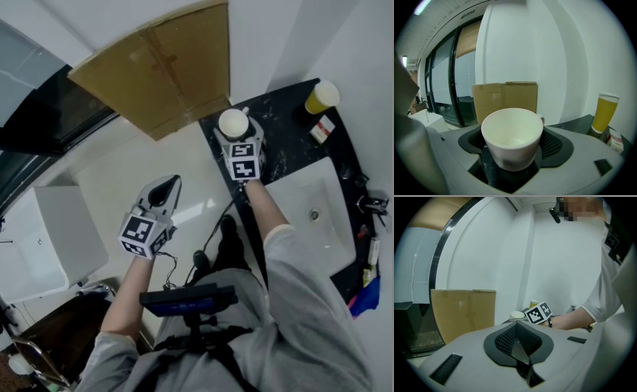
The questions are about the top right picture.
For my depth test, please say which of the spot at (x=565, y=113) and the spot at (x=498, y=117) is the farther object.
the spot at (x=565, y=113)
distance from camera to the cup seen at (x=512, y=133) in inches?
about 4.1 inches
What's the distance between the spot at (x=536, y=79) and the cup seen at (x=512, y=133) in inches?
about 20.1 inches
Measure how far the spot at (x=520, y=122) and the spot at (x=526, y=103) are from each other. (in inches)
about 17.0 inches
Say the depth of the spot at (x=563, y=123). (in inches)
about 6.6 inches
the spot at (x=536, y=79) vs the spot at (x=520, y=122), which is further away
the spot at (x=536, y=79)
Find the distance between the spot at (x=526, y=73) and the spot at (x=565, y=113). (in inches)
about 16.8 inches
